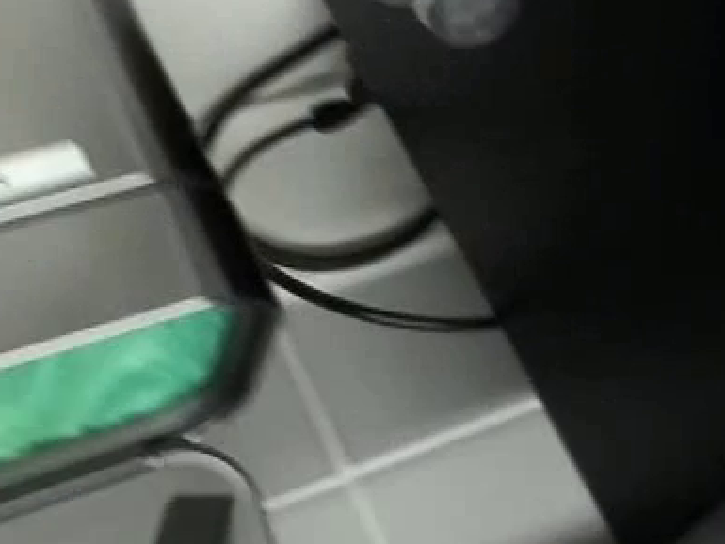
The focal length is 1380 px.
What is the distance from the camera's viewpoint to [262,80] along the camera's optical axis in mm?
649

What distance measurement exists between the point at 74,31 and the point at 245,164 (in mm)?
212

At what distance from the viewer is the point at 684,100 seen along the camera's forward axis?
435mm

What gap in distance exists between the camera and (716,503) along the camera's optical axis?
0.48m

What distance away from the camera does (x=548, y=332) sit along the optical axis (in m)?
0.55

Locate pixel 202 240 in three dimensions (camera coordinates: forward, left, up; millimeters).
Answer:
(433, 50, 10)

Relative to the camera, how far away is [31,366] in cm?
40.9

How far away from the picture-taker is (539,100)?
50.7cm

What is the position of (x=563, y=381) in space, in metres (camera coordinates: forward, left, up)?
(0.548, -0.080, -0.044)

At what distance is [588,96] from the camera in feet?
1.57

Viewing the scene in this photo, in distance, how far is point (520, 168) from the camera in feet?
1.74

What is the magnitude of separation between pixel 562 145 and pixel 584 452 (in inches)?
4.98

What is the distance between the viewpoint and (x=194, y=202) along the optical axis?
43.9 centimetres

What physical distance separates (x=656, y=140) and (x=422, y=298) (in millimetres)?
238

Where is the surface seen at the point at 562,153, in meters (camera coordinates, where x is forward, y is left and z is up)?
(0.505, -0.072, 0.042)
